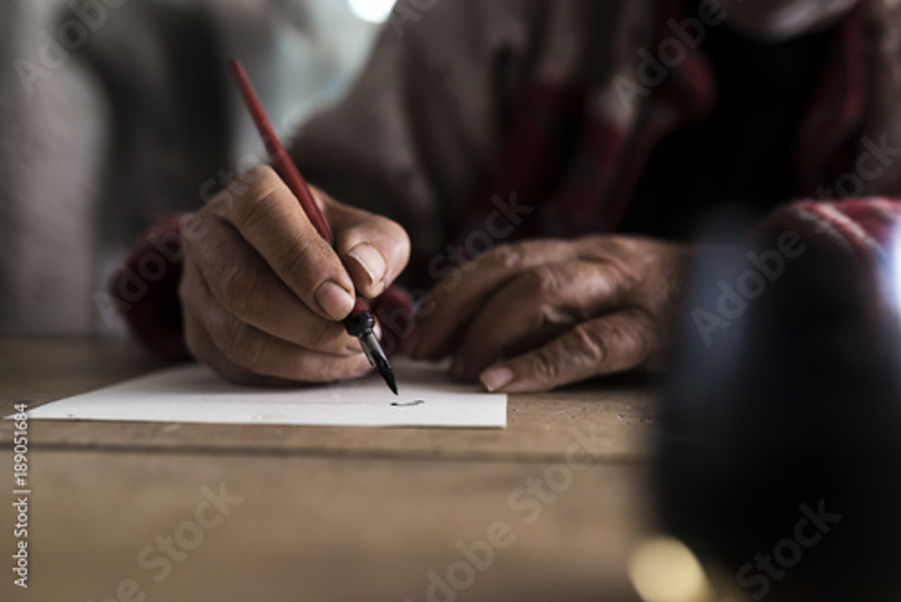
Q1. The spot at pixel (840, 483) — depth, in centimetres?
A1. 46.0 cm

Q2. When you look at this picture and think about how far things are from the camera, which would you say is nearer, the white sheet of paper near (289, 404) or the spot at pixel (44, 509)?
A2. the spot at pixel (44, 509)

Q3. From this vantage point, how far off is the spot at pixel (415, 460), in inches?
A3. 17.8 in

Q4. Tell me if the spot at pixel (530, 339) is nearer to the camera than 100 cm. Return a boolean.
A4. true

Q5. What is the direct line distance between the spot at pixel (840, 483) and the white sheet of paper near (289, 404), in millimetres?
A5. 232 mm

